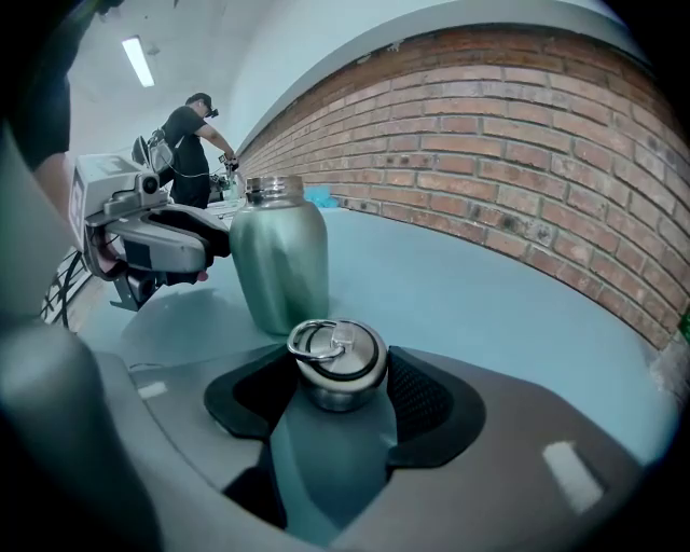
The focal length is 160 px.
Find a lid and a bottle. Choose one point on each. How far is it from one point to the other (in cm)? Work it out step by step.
Lid: at (337, 361), depth ~ 7.1 cm
Bottle: at (278, 264), depth ~ 9.5 cm
Difference across the image ~ 5.9 cm
Depth difference = 9.5 - 7.1 = 2.4 cm
Total distance = sqrt(difference across the image**2 + depth difference**2) = sqrt(5.9**2 + 2.4**2) = 6.4 cm
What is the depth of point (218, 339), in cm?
11.9
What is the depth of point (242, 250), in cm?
9.0
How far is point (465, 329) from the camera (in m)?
0.139
